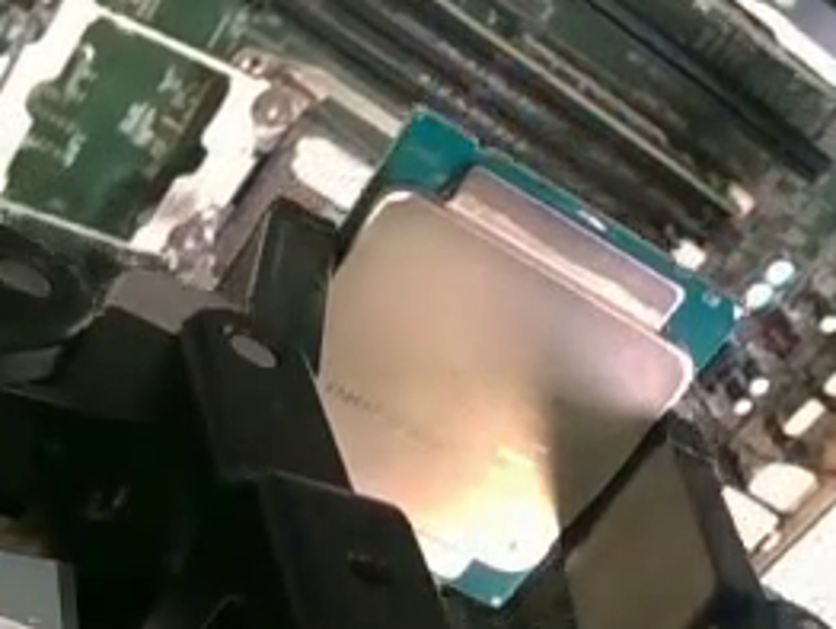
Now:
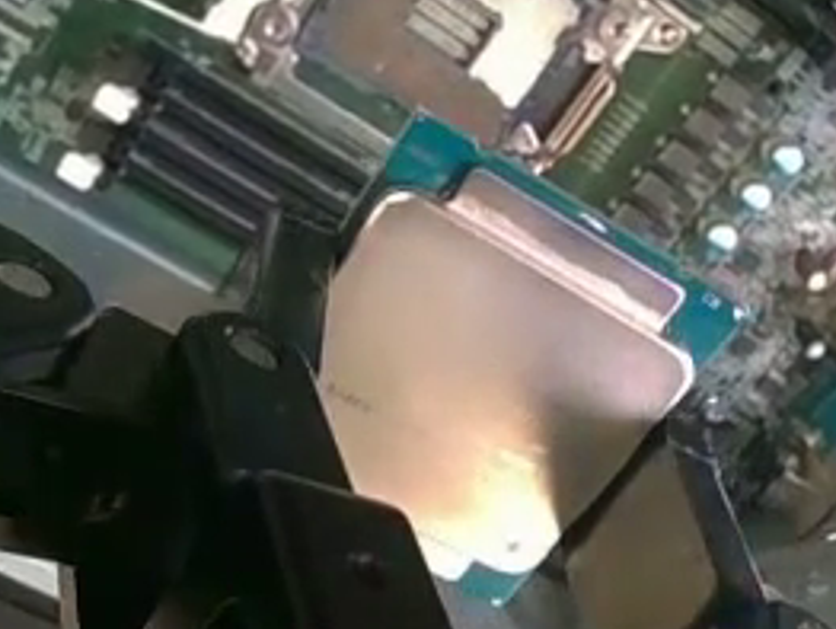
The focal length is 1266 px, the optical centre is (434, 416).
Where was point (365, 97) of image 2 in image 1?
hidden
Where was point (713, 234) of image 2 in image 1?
hidden
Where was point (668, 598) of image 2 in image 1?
on the gripper
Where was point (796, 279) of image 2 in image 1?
hidden
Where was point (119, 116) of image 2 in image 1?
hidden
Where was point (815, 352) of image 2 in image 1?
hidden
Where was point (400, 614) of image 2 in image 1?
on the gripper
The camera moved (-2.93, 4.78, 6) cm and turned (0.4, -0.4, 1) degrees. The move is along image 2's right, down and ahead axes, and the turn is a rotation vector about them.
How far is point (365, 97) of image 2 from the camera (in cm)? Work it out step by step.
Same point in image 1: hidden, so can't triangulate
Estimated depth ≈ 32.1 cm
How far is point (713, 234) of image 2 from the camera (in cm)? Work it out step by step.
Same point in image 1: hidden, so can't triangulate
Estimated depth ≈ 33.7 cm
